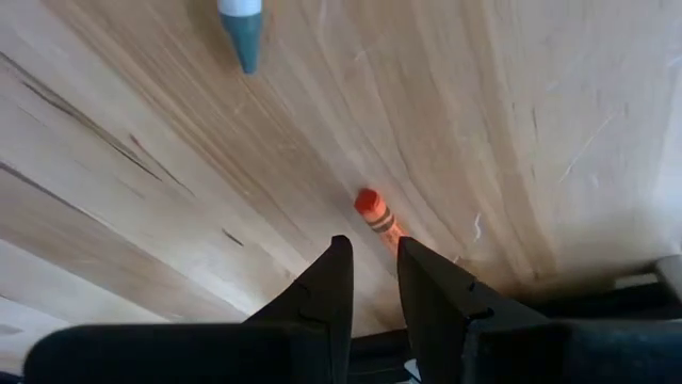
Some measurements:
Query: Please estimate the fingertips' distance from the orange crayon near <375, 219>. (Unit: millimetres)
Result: 10 millimetres
